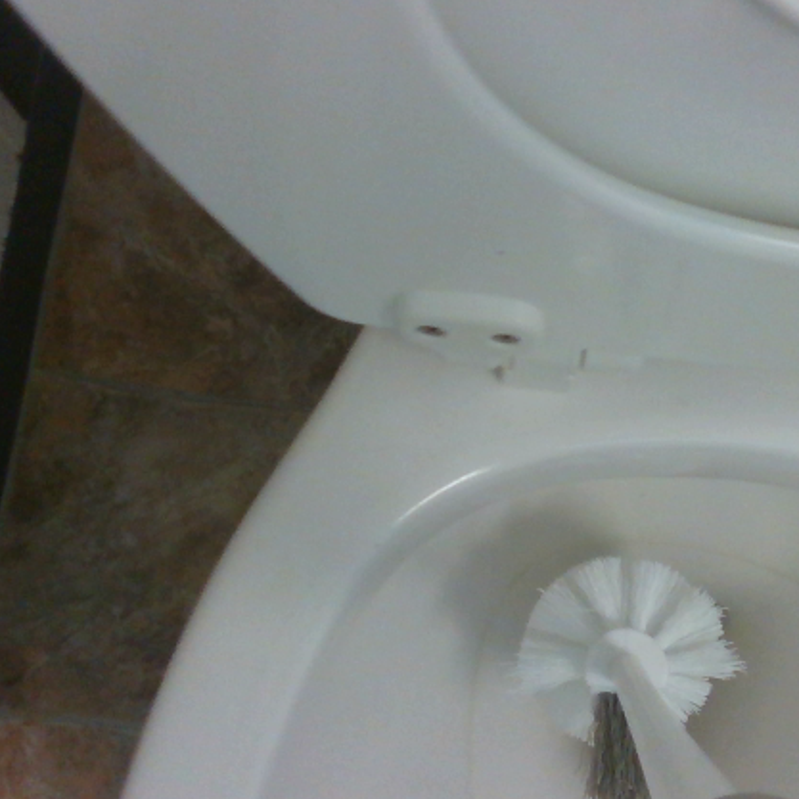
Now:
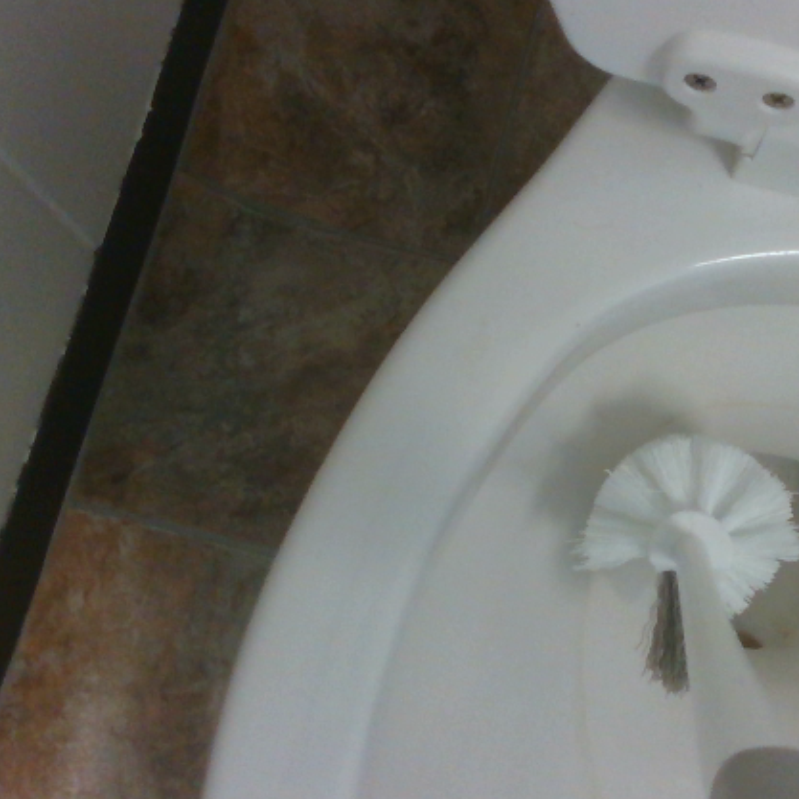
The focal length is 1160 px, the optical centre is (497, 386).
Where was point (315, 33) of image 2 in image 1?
[155, 210]
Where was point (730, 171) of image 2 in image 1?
[499, 378]
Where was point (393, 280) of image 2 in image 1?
[265, 438]
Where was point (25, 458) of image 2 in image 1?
out of view
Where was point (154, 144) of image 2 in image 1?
[5, 347]
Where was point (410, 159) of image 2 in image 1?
[266, 318]
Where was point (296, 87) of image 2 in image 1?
[143, 264]
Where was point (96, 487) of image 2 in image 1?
out of view
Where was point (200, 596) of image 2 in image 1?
[111, 786]
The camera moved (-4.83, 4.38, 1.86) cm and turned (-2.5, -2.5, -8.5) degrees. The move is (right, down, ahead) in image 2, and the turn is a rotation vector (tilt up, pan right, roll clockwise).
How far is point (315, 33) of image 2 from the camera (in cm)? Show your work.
In image 1: (155, 210)
Lens distortion: small
With the camera's turn undone = (155, 210) rotated by (2.5, 2.5, 8.5) degrees = (240, 115)
Disparity in y = 115 - 33 = 82 px
Pixels from centre = 115 - 386 = -271 px
Depth = (focal length * move down - pixels from centre * move ahead) / disparity = (1160 * 4.38 - (-271) * 1.86) / 82 = (5080.8 - (-504.06)) / 82 = 5584.86 / 82 = 68.1 cm
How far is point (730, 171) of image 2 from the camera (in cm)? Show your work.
In image 1: (499, 378)
Lens distortion: small
With the camera's turn undone = (499, 378) rotated by (2.5, 2.5, 8.5) degrees = (554, 332)
Disparity in x = 554 - 730 = -176 px
Pixels from centre = 554 - 497 = 57 px
Depth = (focal length * move right - pixels from centre * move ahead) / disparity = (1160 * (-4.83) - 57 * 1.86) / (-176) = (-5602.8 - 106.02) / (-176) = -5708.82 / (-176) = 32.4 cm
